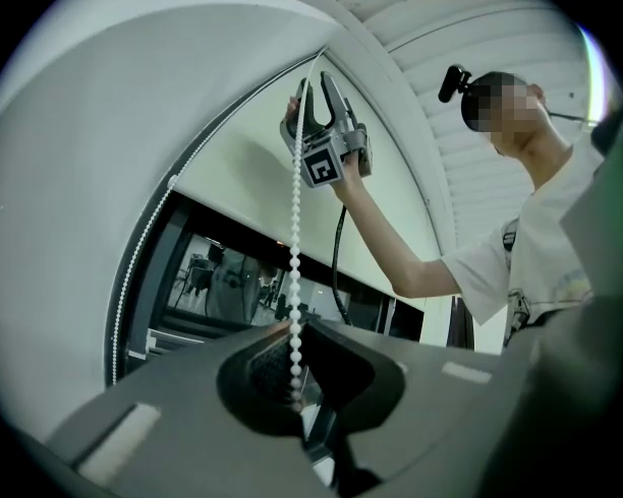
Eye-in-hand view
Along the viewing direction, how far away is pixel (350,159)?
(1) 24.6 inches (2) 5.5 inches (3) 9.1 inches (4) 14.9 inches
(3)
Can you tell how far pixel (361,120) is from the camera?
(1) 24.3 inches (2) 101.4 inches (3) 49.6 inches (4) 207.1 inches
(1)
Would pixel (408,266) be more than 7 inches from the camera in this shot?
(1) No (2) Yes
(2)
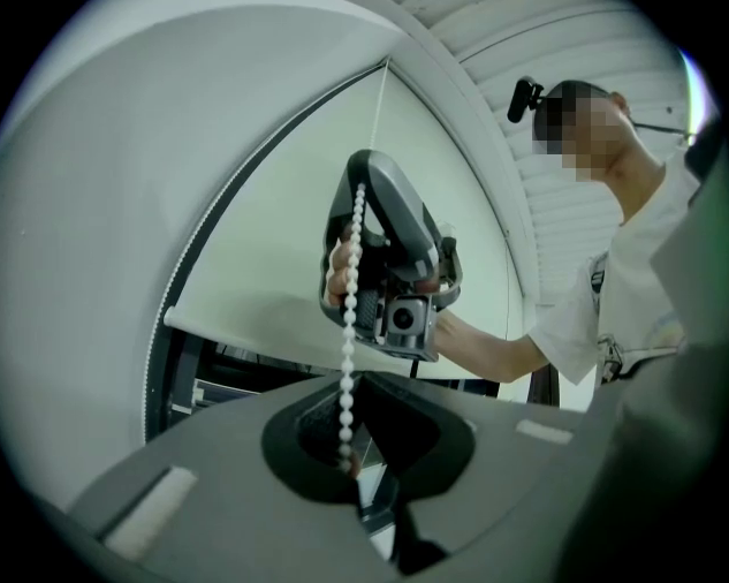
Along the viewing direction, how far away is pixel (487,302)?
(1) 17.4 inches (2) 31.2 inches
(2)
Can you tell how far pixel (425,326) is from the camera?
(1) 16.9 inches (2) 9.5 inches (3) 30.2 inches (4) 5.3 inches
(4)
Would pixel (500,270) be more than 62 inches from the camera in this shot?
(1) Yes (2) No
(2)
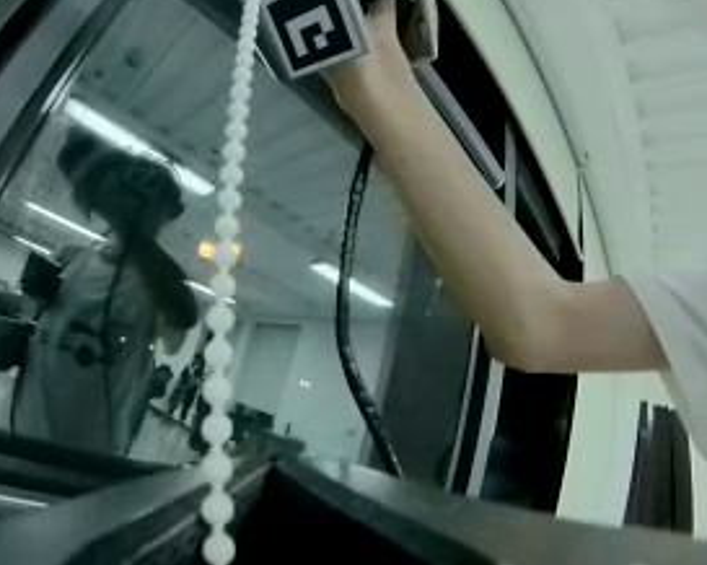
Along the viewing direction, how far away is pixel (387,58)?
(1) 9.5 inches (2) 5.2 inches (3) 1.5 inches (4) 2.8 inches
(1)
Can you tell how far pixel (607,55) is from the camera?
(1) 453.1 inches (2) 211.3 inches (3) 45.9 inches (4) 98.5 inches
(3)
Would pixel (482,193) be more than 20 inches from the camera in this shot?
(1) No (2) Yes
(1)
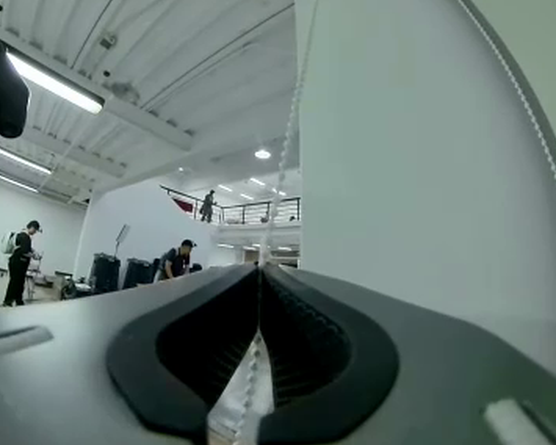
Along the viewing direction, how far away is pixel (55,152)?
(1) 183.9 inches (2) 733.4 inches (3) 367.3 inches (4) 92.1 inches
(4)
Can you tell how far pixel (205,13) is from the camera?
(1) 35.5 inches (2) 7.9 inches (3) 16.8 inches (4) 3.8 inches
(1)
Would pixel (126,10) be more than 10 inches from the camera in this shot?
(1) No (2) Yes
(2)
